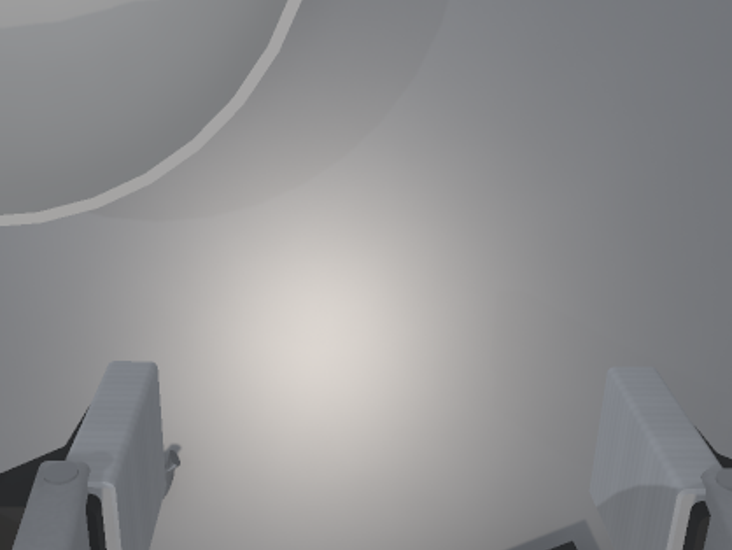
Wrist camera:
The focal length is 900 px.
Operator: Point (242, 354) and the bowl at (20, 9): which of them is farther from the lens?
Robot: point (242, 354)
Operator: At what distance from the camera does point (342, 354) appear?
Robot: 12.6 inches
Operator: From the bowl at (20, 9), how far is point (242, 354)?
Robot: 5.4 inches
